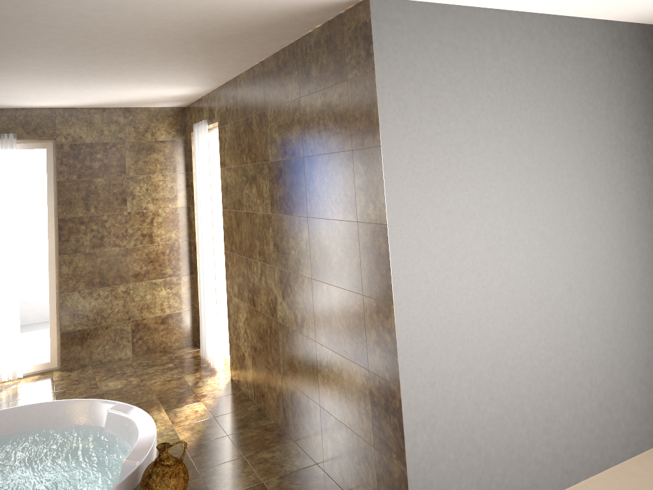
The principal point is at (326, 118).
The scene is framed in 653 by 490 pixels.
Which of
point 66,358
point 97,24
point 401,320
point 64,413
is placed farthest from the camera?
point 66,358

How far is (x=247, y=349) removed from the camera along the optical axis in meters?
4.28

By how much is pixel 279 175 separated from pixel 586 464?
2330 millimetres

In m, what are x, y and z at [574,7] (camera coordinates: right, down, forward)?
(1.38, -0.62, 3.07)

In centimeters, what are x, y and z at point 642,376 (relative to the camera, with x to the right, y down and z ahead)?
(181, 148, 317)

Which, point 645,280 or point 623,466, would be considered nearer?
point 623,466

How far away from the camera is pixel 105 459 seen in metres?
3.28

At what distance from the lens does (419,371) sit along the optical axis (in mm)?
2497

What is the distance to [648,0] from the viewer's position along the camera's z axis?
3030 millimetres

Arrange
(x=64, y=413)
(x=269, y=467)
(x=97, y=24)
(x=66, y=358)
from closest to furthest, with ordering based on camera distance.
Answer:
1. (x=97, y=24)
2. (x=269, y=467)
3. (x=64, y=413)
4. (x=66, y=358)

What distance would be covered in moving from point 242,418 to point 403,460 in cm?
184

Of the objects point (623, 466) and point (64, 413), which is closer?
point (623, 466)

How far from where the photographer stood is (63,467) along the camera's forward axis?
3.22 metres

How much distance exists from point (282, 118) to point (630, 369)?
2508mm

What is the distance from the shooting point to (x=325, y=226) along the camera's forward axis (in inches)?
121

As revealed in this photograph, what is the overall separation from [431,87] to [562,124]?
93 centimetres

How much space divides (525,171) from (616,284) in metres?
0.93

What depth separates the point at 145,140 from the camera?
18.9 ft

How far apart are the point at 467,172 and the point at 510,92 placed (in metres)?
0.54

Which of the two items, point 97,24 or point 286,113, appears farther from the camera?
point 286,113

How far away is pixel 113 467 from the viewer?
319 centimetres

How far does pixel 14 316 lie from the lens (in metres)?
5.00

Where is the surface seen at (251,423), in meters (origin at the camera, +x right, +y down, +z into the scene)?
(-0.52, 2.11, 3.80)
